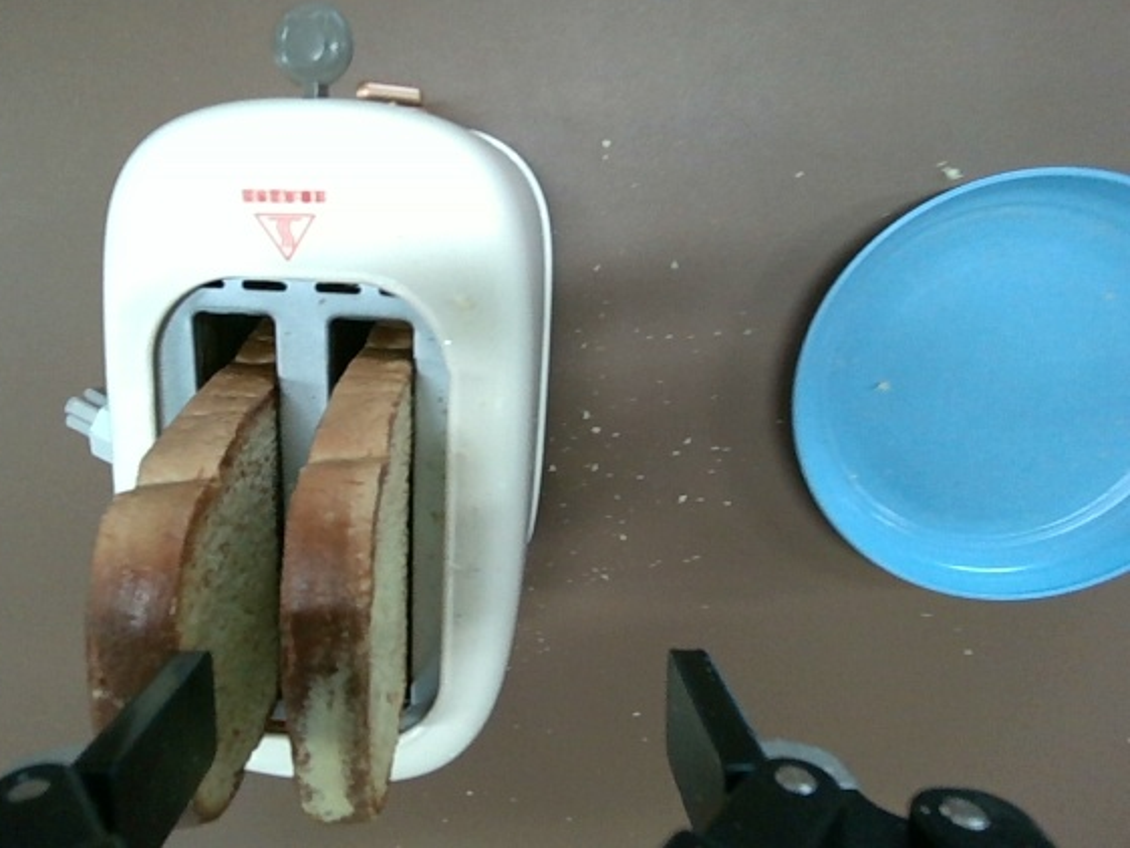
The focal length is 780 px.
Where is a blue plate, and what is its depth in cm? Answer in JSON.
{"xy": [961, 379], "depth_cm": 36.1}
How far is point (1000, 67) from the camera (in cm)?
33.8
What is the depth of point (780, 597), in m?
0.401
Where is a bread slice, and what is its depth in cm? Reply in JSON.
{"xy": [188, 544], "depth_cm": 17.5}
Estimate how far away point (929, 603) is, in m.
0.395
